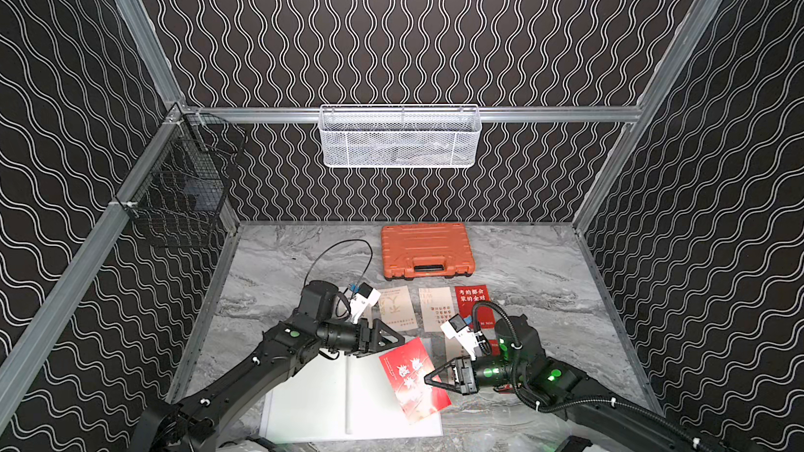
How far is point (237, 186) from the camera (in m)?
1.164
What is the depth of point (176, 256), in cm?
96.1
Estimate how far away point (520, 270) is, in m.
1.120
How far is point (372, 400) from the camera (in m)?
0.853
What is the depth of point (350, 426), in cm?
82.5
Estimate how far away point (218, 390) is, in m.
0.483
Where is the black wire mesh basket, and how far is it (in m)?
(179, 198), 0.958 m
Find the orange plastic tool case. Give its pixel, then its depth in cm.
(417, 252), 110.4 cm
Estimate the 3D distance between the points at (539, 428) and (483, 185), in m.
0.710
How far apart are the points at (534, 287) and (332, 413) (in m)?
0.665
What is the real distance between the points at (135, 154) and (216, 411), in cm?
64.0
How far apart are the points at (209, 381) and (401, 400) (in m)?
0.497
